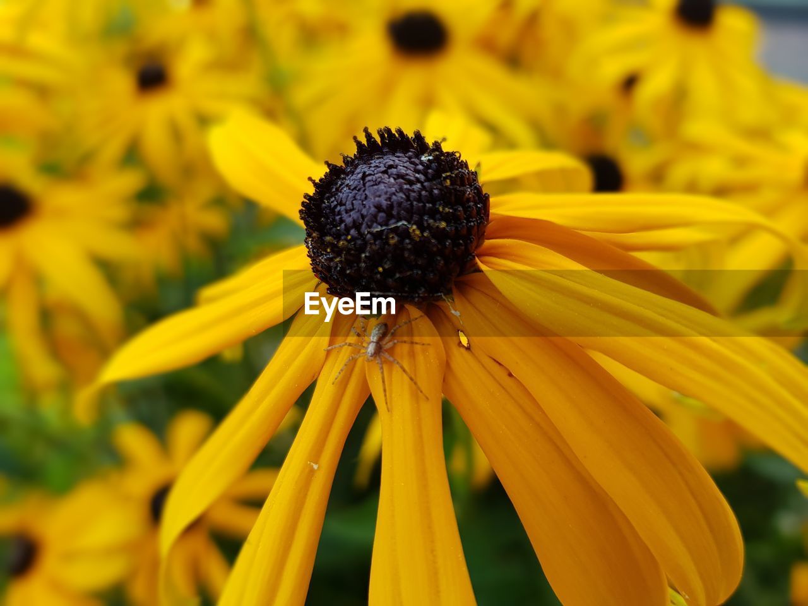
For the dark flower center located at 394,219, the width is 15 mm.
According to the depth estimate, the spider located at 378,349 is 88 mm from the camera.
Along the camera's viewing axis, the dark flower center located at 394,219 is 91 mm out.
